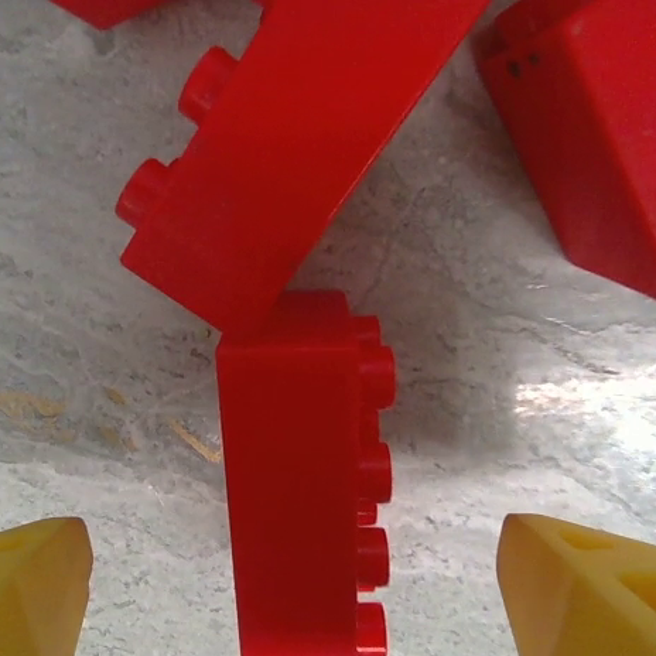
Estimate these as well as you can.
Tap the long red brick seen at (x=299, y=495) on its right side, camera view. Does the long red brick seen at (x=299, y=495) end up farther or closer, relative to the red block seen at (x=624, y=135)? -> farther
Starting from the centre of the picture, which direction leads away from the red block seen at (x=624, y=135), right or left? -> left
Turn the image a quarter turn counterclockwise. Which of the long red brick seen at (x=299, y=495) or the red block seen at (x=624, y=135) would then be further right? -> the long red brick
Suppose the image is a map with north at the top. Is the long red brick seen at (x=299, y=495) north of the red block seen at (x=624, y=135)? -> no
